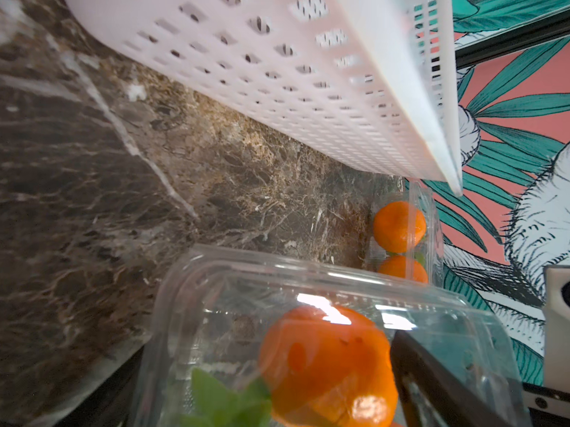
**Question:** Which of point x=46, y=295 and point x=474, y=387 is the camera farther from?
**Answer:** Point x=474, y=387

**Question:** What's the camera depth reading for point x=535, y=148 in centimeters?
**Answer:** About 47.3 cm

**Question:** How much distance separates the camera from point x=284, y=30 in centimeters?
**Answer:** About 6.6 cm

